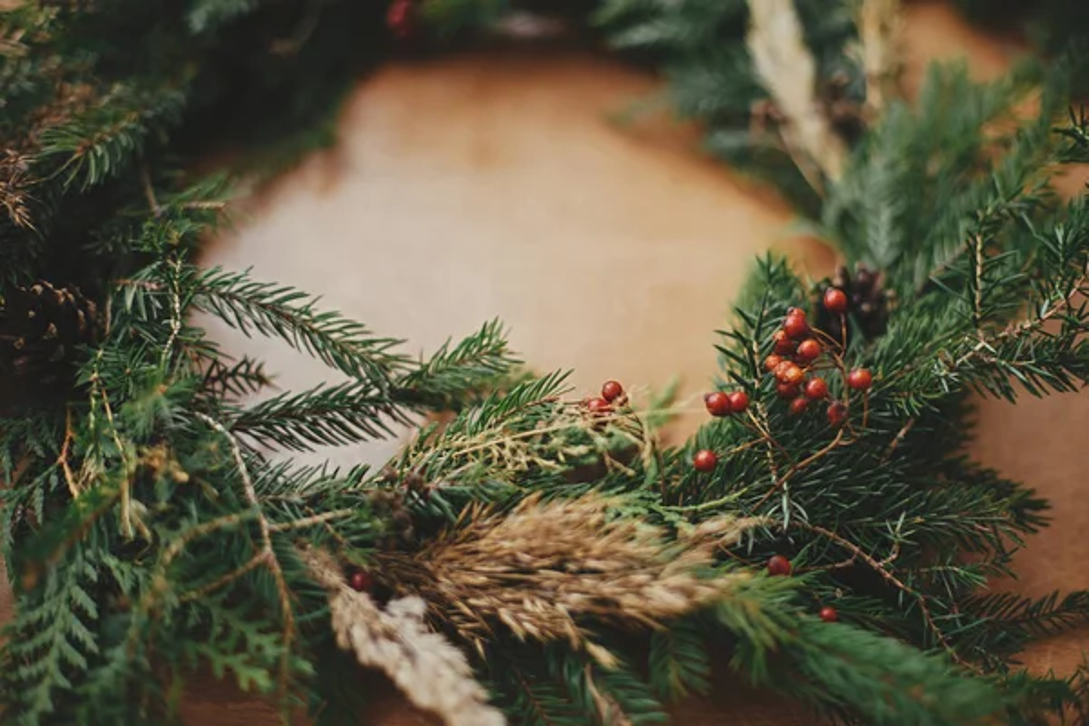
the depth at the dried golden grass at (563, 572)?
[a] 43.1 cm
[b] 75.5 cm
[a]
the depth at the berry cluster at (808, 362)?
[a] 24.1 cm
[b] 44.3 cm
[b]
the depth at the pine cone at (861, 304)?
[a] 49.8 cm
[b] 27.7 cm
[a]
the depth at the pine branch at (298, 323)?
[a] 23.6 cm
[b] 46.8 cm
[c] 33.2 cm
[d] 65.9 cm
[b]
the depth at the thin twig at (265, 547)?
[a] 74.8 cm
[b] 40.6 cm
[b]
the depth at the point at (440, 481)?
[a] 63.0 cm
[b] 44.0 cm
[b]
